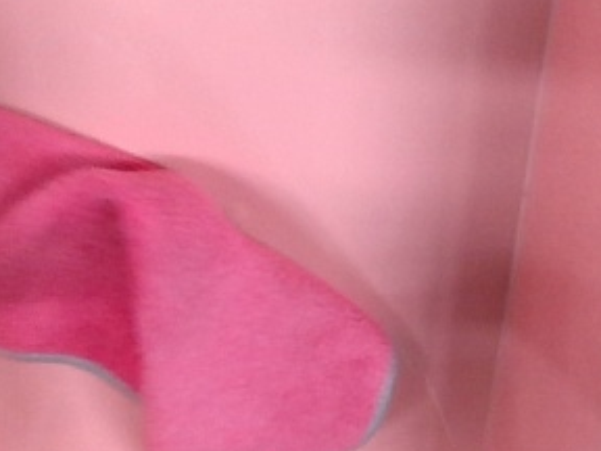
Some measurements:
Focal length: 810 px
How far is it from the spot at (570, 88) over to the spot at (549, 145), in cm? Answer: 2.3 centimetres.
How far is it from the spot at (205, 201) over to the spot at (197, 86), in cm? Answer: 4.1 centimetres.
How far is it from the spot at (347, 289) over to the spot at (5, 399), in cm? Answer: 15.3 centimetres.
distance from camera to the spot at (581, 5), in cm? Answer: 26.5 centimetres.
Find the depth of the spot at (205, 201). Give it in cm. Answer: 28.3 centimetres.
Distance of the spot at (570, 88) from the lens, in cm? Answer: 27.6 centimetres.
Relative to the camera, is the spot at (5, 399) farther off than the spot at (197, 86)? Answer: Yes.
